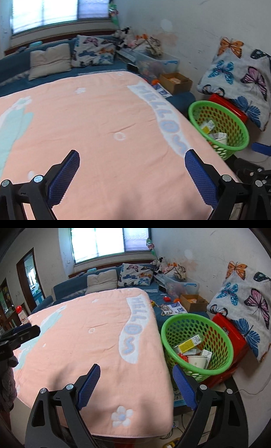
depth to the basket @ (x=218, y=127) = 53.7 cm
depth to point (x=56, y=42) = 148.8 cm
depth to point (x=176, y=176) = 24.3 cm
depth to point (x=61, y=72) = 144.8 cm
